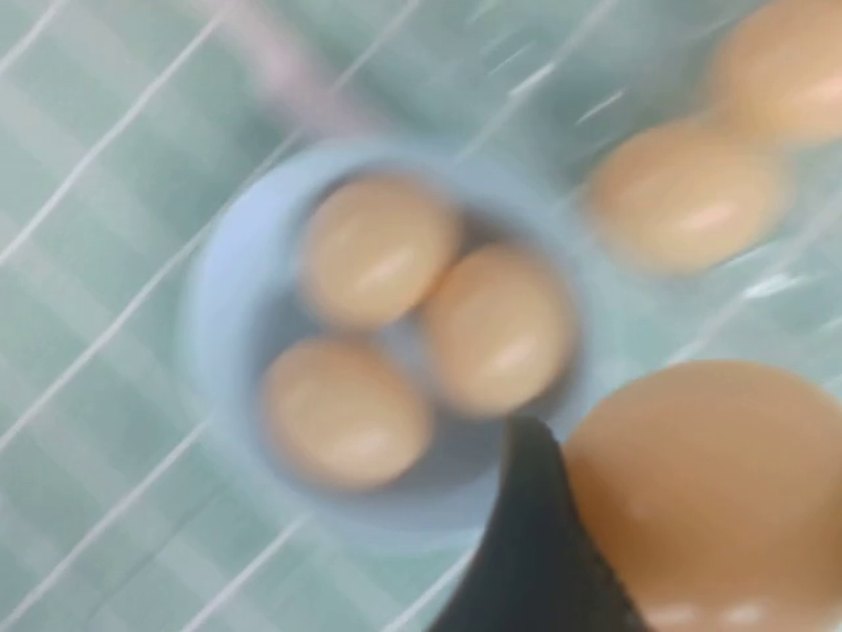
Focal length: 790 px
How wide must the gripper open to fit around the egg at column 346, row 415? The egg at column 346, row 415 has a width of 5.2 cm.
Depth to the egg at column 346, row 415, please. Seen from the camera, the egg at column 346, row 415 lies at a depth of 23.2 cm.
